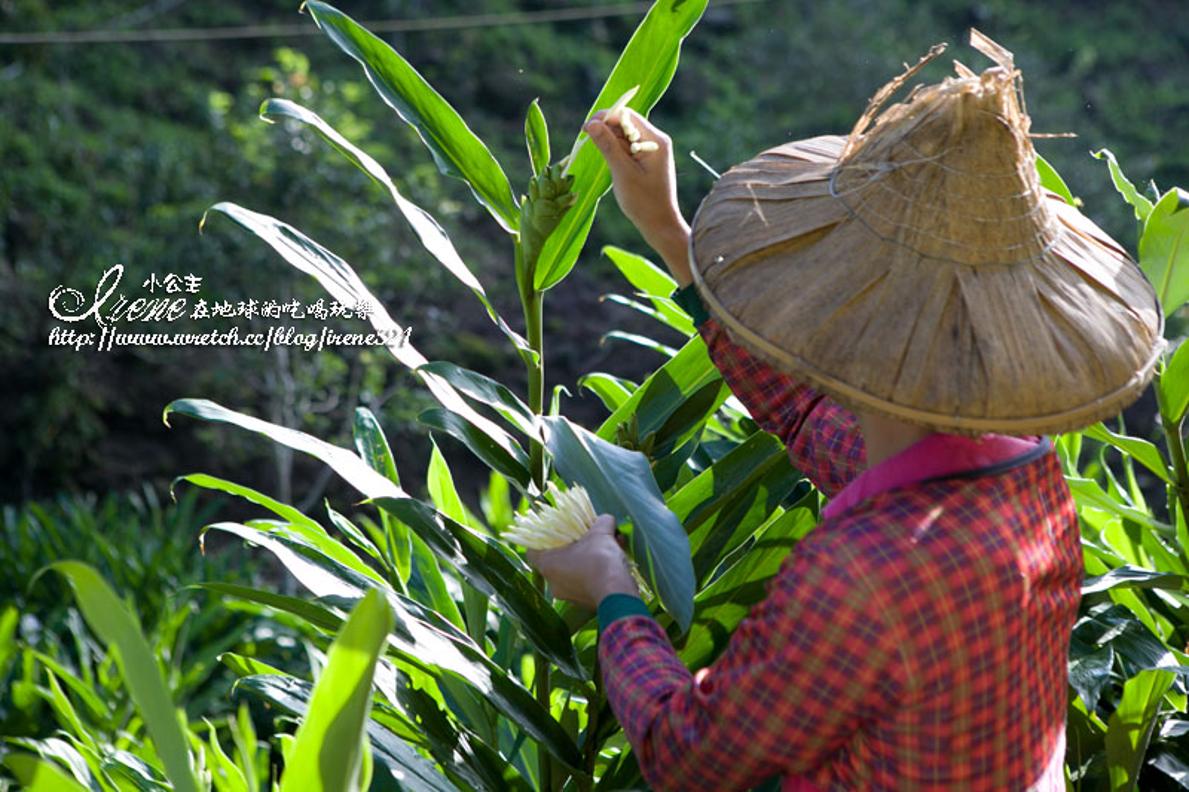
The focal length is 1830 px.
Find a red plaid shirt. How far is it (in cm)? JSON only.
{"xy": [876, 627], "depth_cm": 147.0}
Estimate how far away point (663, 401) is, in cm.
196.2
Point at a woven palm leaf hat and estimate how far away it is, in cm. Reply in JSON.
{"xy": [931, 268], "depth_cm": 153.9}
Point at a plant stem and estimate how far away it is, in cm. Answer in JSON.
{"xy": [538, 477], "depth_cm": 190.5}
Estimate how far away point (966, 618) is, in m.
1.49
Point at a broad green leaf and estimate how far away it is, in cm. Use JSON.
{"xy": [439, 659], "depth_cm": 174.1}
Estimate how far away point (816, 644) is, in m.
1.48
